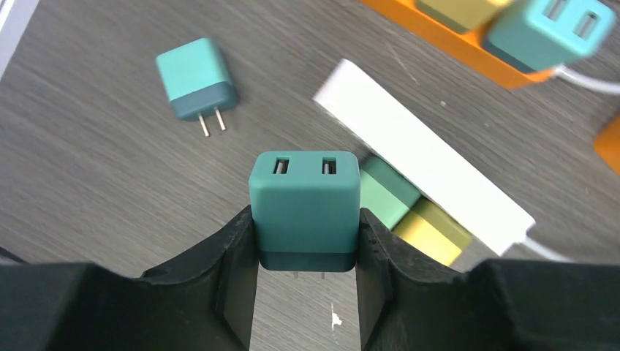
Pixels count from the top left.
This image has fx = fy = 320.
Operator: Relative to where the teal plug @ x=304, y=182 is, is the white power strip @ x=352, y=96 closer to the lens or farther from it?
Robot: farther
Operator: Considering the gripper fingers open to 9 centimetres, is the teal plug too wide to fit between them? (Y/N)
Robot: N
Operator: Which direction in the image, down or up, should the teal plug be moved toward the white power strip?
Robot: up
